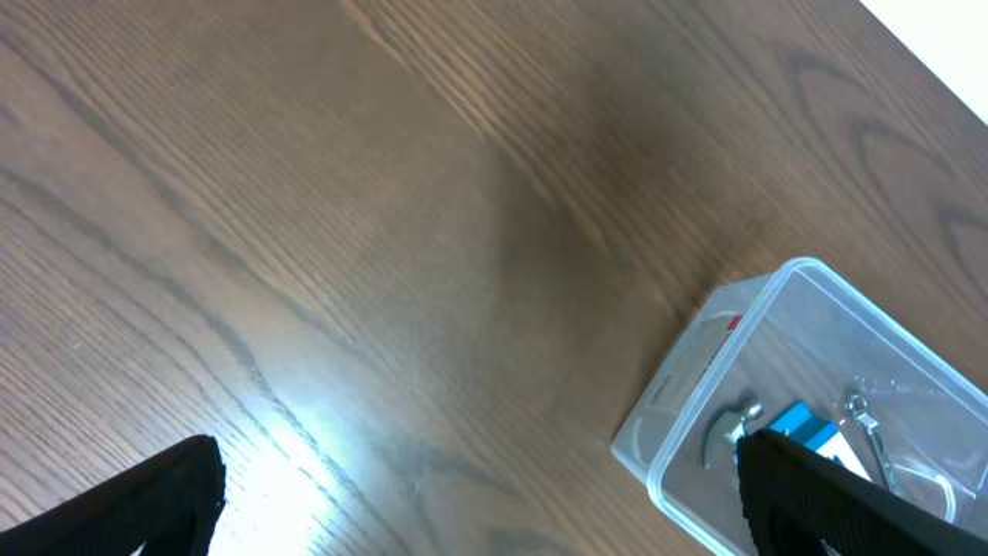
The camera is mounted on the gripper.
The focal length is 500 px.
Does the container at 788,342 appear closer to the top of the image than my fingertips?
Yes
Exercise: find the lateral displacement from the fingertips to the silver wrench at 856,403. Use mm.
301 millimetres right
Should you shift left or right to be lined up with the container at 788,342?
Right
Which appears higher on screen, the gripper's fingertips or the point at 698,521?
The gripper's fingertips
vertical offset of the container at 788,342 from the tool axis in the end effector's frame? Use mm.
157 millimetres down
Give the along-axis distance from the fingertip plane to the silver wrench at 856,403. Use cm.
Approximately 25.8 centimetres
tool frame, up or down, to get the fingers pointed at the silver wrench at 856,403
Down
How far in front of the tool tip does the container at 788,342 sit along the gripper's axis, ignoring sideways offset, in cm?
Approximately 27.8 centimetres
